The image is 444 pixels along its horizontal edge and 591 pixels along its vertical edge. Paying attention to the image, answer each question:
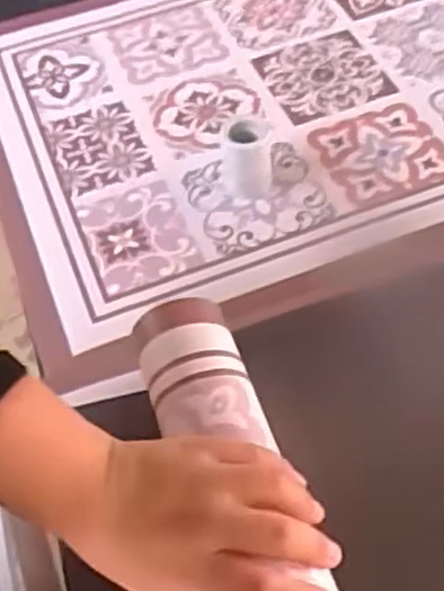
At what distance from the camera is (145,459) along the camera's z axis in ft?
1.444

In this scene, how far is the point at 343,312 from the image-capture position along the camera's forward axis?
1.908 ft

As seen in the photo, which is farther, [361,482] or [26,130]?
[26,130]

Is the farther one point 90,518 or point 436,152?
point 436,152

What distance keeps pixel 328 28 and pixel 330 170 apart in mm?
206

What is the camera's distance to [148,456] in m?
0.441

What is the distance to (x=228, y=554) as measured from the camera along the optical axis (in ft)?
1.332

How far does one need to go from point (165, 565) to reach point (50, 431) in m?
0.094

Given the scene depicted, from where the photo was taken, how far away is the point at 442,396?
615 mm

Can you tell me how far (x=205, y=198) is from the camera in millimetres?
709

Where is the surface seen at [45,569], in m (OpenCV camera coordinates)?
(-0.114, 0.177, 0.504)

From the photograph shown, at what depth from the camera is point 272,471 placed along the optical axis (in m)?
0.424

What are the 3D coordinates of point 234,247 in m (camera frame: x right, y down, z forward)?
(0.011, -0.041, 0.673)

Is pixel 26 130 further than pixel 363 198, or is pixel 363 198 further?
pixel 26 130

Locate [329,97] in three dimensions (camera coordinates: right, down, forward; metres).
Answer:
(0.105, -0.195, 0.776)

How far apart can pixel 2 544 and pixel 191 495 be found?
14.7 cm

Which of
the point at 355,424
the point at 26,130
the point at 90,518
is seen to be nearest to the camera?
the point at 90,518

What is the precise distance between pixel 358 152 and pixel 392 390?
0.235m

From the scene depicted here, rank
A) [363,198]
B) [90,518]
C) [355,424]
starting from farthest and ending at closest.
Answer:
[363,198]
[355,424]
[90,518]

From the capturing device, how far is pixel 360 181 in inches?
27.95

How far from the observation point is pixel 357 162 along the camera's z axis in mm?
722

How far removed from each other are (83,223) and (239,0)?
361 millimetres

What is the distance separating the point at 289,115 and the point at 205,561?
0.482 metres
